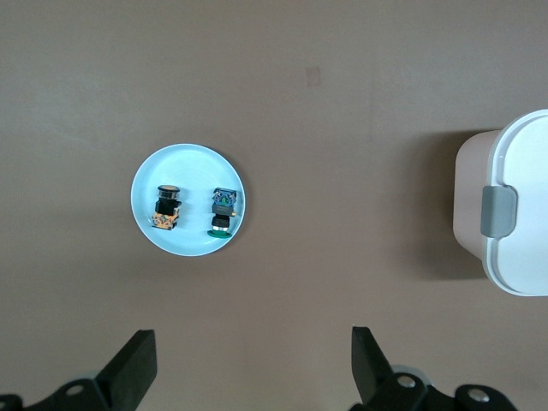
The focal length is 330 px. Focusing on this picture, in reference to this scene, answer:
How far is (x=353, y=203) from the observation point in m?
0.55

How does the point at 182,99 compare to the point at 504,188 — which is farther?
the point at 182,99

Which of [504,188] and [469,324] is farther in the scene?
[469,324]

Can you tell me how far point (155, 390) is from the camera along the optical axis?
2.036ft

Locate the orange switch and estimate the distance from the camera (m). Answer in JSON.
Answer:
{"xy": [166, 208], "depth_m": 0.523}

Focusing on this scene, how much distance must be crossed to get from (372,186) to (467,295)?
0.876 ft

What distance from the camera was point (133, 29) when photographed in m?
0.50

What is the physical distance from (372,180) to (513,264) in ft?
0.74

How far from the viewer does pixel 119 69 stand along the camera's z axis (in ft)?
1.68

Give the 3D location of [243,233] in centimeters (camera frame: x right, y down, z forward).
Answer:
(-5.6, 4.1, 56.3)

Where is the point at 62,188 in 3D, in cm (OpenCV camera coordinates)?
(-35.7, -3.4, 54.8)

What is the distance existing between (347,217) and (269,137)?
0.605 ft

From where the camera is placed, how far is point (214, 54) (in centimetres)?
50.8

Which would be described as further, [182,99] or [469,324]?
[469,324]

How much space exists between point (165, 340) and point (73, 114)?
41.6 cm

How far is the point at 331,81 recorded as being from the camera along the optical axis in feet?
1.69

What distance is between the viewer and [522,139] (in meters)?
0.39

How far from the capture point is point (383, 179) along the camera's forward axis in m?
0.55
